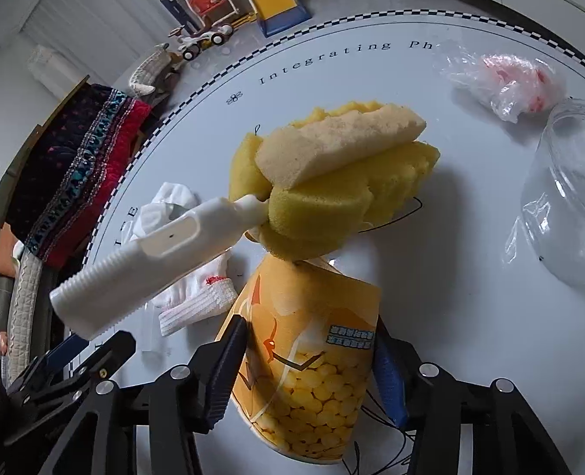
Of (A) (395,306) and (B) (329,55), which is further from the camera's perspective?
(B) (329,55)

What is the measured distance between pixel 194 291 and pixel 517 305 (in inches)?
7.51

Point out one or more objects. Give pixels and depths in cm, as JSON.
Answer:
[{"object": "yellow sponge brush", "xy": [341, 185], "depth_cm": 8.7}, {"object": "crumpled plastic bag", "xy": [507, 80], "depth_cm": 11.3}, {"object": "white handle", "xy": [152, 264], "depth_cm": 6.5}, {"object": "orange paper cup", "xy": [305, 373], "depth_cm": 9.3}, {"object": "round grey table", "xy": [458, 308], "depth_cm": 11.2}]

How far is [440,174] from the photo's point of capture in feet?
0.480

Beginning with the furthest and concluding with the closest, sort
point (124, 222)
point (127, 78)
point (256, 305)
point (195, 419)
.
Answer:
1. point (127, 78)
2. point (124, 222)
3. point (256, 305)
4. point (195, 419)

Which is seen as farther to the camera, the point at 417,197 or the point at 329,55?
the point at 329,55

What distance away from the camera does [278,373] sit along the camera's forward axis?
9.7 cm

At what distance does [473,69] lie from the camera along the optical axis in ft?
0.419

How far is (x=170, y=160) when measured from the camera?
0.309 m

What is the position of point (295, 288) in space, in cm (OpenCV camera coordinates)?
(0.1, 2.0, 10.2)

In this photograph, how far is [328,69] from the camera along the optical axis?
248mm

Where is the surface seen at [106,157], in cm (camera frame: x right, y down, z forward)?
(-99.6, -44.1, 114.9)

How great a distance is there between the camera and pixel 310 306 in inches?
3.89

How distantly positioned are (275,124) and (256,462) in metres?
0.269

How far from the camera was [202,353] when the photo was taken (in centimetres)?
8.6

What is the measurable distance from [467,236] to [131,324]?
28.2 cm

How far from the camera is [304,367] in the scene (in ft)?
0.308

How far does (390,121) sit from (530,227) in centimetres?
10.1
